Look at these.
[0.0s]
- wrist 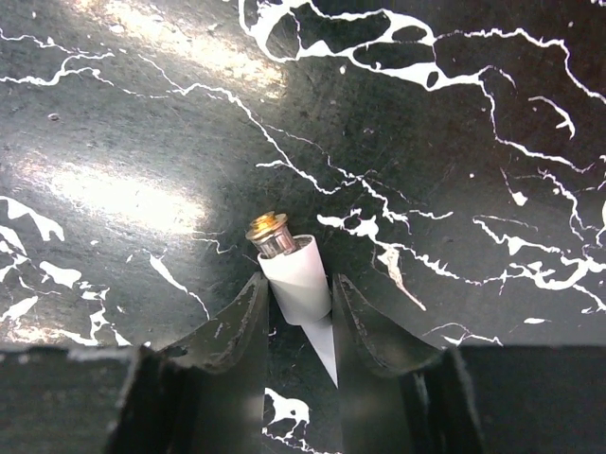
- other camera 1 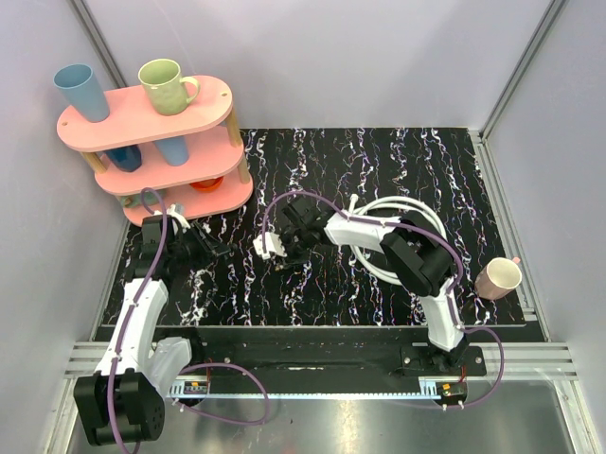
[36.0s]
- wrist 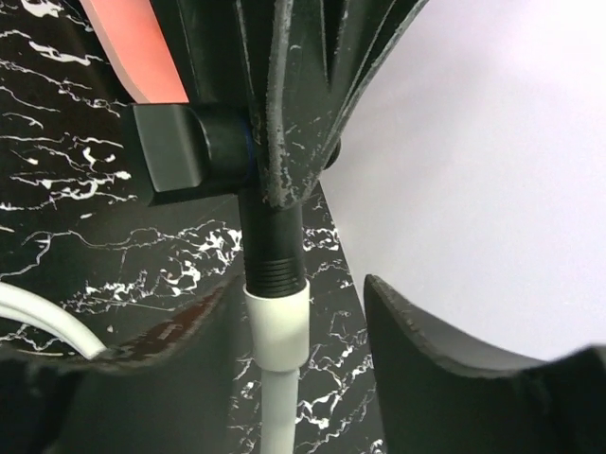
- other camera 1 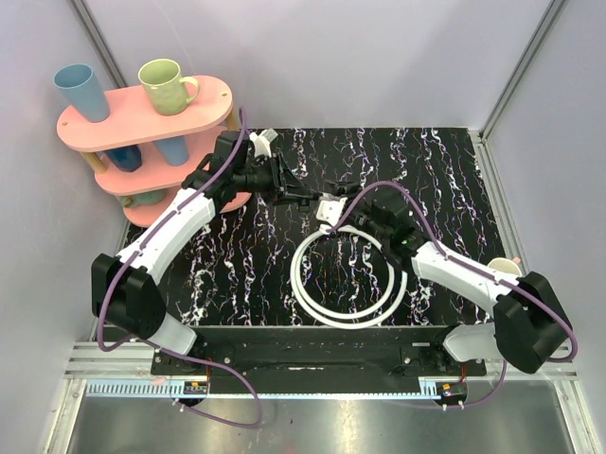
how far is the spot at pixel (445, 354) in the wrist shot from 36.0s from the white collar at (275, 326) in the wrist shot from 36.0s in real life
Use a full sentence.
The vector from the white collar at (275, 326) in the wrist shot from 36.0s to the spot at pixel (445, 354) in the wrist shot from 36.0s has a length of 6.5 centimetres.
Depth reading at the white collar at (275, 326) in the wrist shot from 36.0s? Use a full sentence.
The distance between the lens and the white collar at (275, 326) in the wrist shot from 36.0s is 12.3 centimetres.
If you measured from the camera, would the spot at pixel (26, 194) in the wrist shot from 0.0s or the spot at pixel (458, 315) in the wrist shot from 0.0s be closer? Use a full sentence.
Between the spot at pixel (458, 315) in the wrist shot from 0.0s and the spot at pixel (26, 194) in the wrist shot from 0.0s, the nearer to the camera turns out to be the spot at pixel (26, 194) in the wrist shot from 0.0s.
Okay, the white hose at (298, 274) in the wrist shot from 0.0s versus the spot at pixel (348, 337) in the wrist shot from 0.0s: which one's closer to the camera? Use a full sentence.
Out of the white hose at (298, 274) in the wrist shot from 0.0s and the spot at pixel (348, 337) in the wrist shot from 0.0s, closest to the camera is the spot at pixel (348, 337) in the wrist shot from 0.0s.
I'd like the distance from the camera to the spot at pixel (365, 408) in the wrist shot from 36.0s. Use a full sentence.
The camera sees the spot at pixel (365, 408) in the wrist shot from 36.0s at a depth of 54.6 centimetres.
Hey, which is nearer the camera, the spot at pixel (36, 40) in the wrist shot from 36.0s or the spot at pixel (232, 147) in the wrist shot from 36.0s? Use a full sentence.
Of the spot at pixel (36, 40) in the wrist shot from 36.0s and the spot at pixel (232, 147) in the wrist shot from 36.0s, the lower depth value goes to the spot at pixel (232, 147) in the wrist shot from 36.0s.
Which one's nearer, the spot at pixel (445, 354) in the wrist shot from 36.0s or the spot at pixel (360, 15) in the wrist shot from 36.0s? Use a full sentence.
When the spot at pixel (445, 354) in the wrist shot from 36.0s and the spot at pixel (360, 15) in the wrist shot from 36.0s are compared by distance to the camera, the closer is the spot at pixel (445, 354) in the wrist shot from 36.0s.
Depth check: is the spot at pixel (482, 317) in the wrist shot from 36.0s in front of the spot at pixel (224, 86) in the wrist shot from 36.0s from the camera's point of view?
no
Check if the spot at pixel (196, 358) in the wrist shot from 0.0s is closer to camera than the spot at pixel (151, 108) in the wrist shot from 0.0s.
yes
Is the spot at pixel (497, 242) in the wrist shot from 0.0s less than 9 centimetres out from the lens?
no
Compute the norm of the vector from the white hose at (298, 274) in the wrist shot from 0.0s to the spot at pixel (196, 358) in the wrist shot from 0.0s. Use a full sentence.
The estimated distance from the spot at pixel (196, 358) in the wrist shot from 0.0s to the white hose at (298, 274) in the wrist shot from 0.0s is 6.8 centimetres.
